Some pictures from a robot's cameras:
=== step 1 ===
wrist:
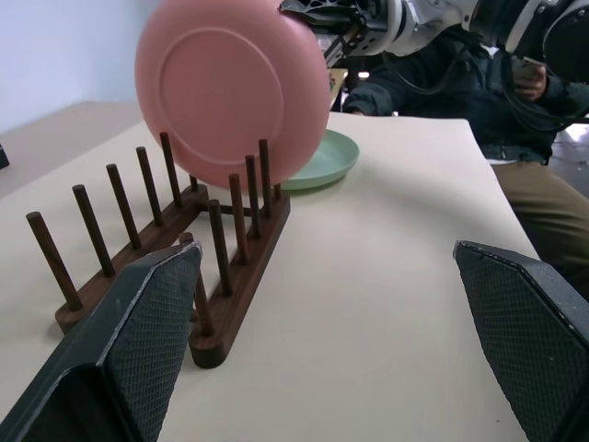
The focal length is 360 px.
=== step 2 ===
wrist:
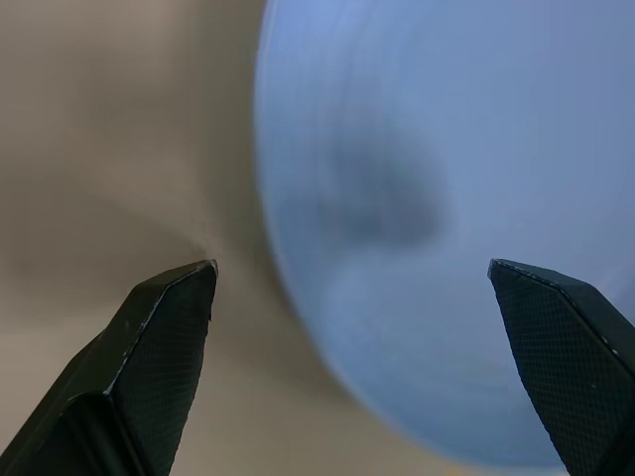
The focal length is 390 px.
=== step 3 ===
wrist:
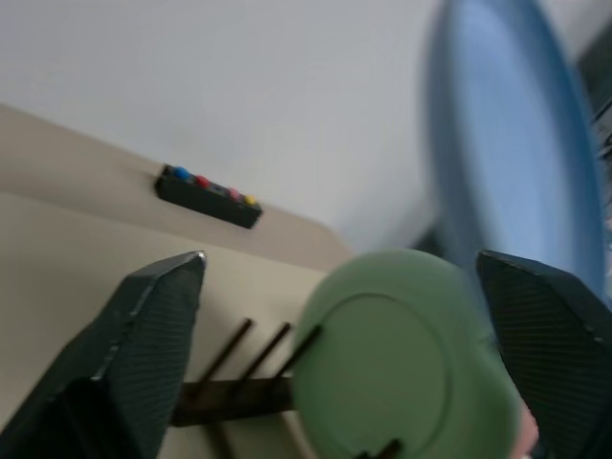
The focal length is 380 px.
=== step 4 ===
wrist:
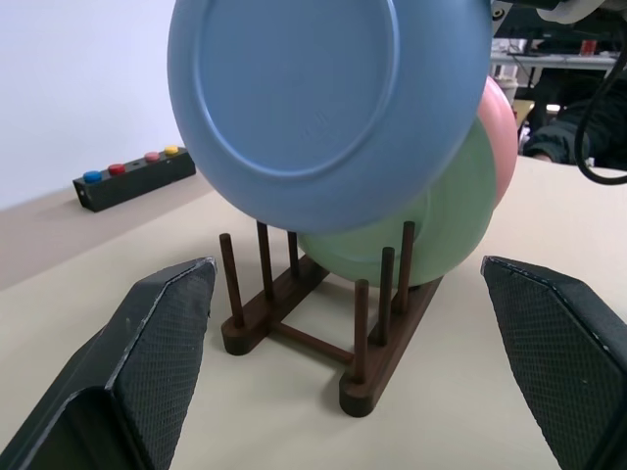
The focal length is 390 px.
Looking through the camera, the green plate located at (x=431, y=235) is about 11.2 inches away.
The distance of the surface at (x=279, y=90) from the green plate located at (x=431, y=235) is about 6.0 inches.
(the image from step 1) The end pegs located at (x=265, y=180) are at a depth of 13.4 inches.
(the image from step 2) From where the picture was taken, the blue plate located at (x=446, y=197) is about 4.4 inches away.
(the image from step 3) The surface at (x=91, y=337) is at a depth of 2.4 inches.
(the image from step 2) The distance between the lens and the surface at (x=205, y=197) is 3.8 inches.
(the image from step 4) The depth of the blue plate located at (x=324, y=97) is 7.6 inches.
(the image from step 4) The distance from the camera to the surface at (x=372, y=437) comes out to 8.9 inches.
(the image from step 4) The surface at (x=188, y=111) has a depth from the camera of 9.3 inches.
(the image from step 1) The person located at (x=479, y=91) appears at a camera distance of 38.5 inches.
